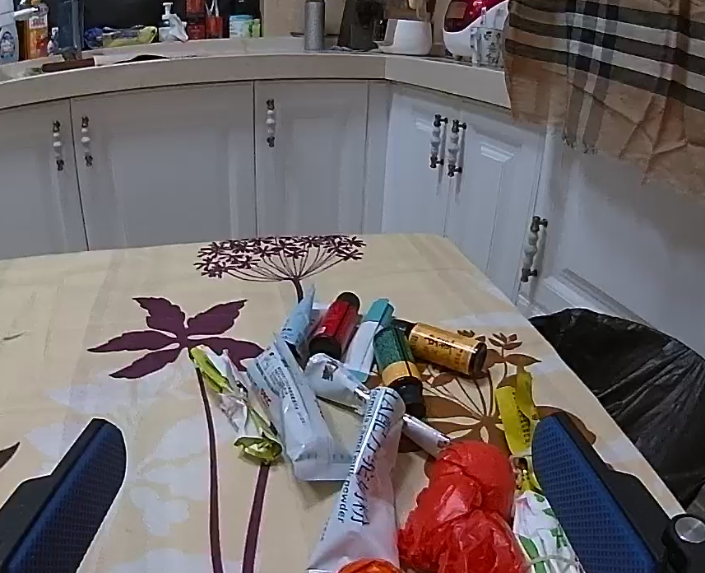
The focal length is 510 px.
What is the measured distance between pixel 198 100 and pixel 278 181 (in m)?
0.29

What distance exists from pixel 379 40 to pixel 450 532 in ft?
4.83

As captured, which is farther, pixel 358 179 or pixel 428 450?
pixel 358 179

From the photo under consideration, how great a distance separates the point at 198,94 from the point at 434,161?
56.2cm

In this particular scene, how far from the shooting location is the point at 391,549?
0.20m

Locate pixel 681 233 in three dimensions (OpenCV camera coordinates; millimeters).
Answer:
(427, -67, 550)

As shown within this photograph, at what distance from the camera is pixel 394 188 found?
4.282ft

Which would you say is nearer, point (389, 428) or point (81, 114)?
point (389, 428)

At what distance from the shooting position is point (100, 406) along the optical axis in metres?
0.29

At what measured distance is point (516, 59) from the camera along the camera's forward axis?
660mm

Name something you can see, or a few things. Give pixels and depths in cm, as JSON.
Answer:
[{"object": "red bag", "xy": [465, 564], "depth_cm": 17.0}, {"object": "cluttered counter", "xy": [122, 58], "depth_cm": 104.9}, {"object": "white tube", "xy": [364, 489], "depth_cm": 21.9}]

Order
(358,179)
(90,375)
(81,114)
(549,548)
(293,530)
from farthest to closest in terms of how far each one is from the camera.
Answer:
(358,179), (81,114), (90,375), (293,530), (549,548)

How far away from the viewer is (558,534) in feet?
0.63

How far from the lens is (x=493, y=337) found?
376mm

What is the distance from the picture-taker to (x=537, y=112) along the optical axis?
699 mm

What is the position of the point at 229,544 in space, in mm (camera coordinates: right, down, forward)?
(-56, 122, 211)

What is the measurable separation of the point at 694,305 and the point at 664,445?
0.639ft

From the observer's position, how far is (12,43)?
124.7 cm
